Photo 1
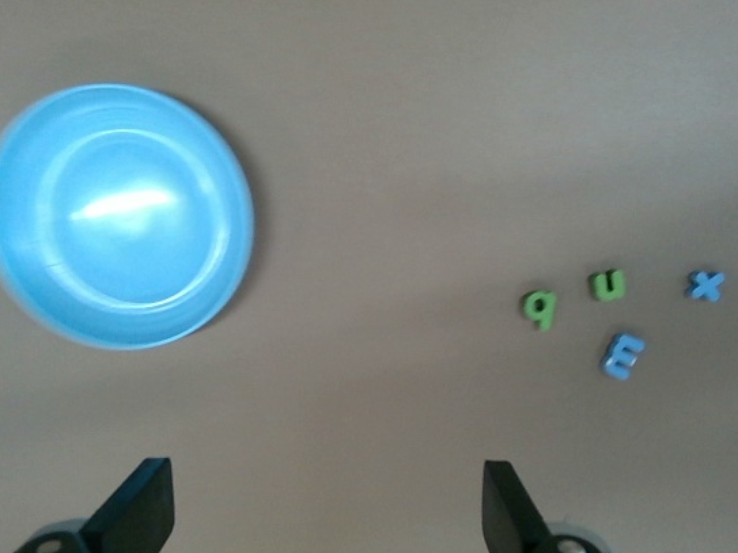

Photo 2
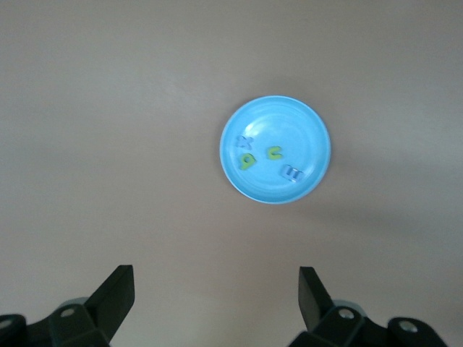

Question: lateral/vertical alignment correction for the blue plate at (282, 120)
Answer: Right by 10.1cm and up by 13.6cm

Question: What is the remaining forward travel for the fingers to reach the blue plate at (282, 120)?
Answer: 37.7cm

